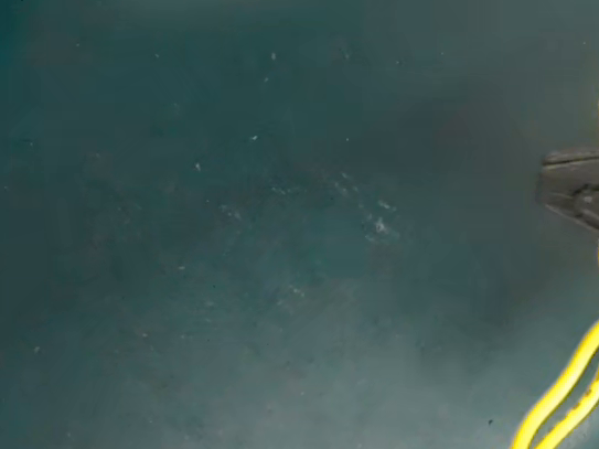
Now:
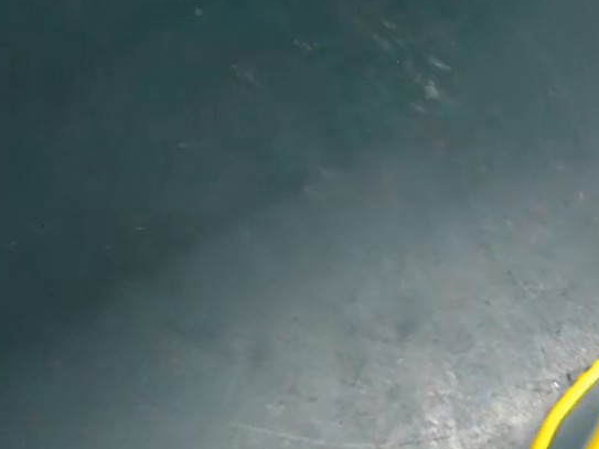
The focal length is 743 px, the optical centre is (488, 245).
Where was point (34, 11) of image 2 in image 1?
[68, 165]
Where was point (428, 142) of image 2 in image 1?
[379, 266]
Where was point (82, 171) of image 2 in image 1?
[98, 289]
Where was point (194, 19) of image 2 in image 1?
[194, 171]
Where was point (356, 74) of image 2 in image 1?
[321, 213]
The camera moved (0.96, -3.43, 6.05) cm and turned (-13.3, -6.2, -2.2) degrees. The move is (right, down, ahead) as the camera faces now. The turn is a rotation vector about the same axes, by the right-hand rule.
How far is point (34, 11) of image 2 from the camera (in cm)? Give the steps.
Same point in image 1: (68, 165)
Lens distortion: small, but non-square pixels can throw off triangulation
Depth by eye ≈ 22.3 cm
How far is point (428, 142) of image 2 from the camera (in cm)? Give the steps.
Same point in image 1: (379, 266)
Lens distortion: small, but non-square pixels can throw off triangulation
Depth by eye ≈ 26.5 cm
